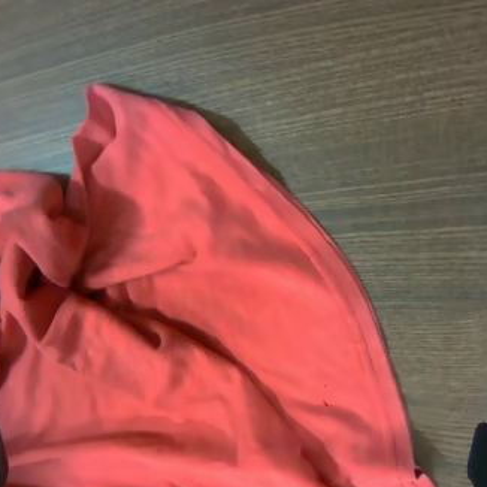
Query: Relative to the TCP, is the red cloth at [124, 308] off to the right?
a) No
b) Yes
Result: a
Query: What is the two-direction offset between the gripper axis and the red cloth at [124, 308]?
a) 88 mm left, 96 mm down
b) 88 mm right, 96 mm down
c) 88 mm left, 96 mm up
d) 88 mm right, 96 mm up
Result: a
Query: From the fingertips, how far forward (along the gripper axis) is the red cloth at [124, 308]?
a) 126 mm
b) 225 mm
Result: b
